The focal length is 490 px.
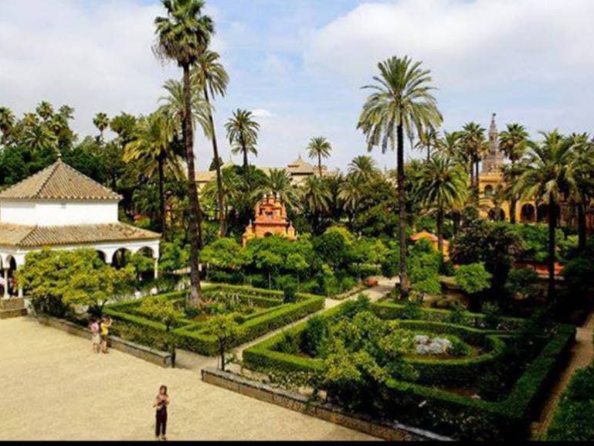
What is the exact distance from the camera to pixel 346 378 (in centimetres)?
1261

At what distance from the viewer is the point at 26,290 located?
2524 centimetres

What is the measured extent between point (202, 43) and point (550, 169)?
19.8 metres

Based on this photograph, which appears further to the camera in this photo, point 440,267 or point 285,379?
point 440,267

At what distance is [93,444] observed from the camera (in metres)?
5.03

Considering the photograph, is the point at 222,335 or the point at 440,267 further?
the point at 440,267

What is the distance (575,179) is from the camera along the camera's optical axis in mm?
26493

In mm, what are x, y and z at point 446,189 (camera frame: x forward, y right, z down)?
(37958, 11474, -2556)

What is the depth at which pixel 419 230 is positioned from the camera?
187ft

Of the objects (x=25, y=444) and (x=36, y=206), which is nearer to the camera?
(x=25, y=444)

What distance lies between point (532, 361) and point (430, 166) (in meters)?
23.6

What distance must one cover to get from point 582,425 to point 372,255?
82.8 ft

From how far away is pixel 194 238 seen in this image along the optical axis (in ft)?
86.3

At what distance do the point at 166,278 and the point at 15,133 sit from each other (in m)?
47.1

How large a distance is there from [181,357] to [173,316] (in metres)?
1.74

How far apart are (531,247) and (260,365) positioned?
1358 inches

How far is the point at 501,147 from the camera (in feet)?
192

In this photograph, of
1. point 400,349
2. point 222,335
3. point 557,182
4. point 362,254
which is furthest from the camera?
point 362,254

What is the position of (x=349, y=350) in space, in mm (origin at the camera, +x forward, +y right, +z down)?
(13148, 1404, 3410)

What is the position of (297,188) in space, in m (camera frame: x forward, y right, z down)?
(56.04, -0.01, -3.88)

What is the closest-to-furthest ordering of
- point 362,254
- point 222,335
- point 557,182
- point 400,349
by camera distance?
point 400,349, point 222,335, point 557,182, point 362,254

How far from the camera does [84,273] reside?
74.0ft

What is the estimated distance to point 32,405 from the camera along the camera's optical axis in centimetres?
1416
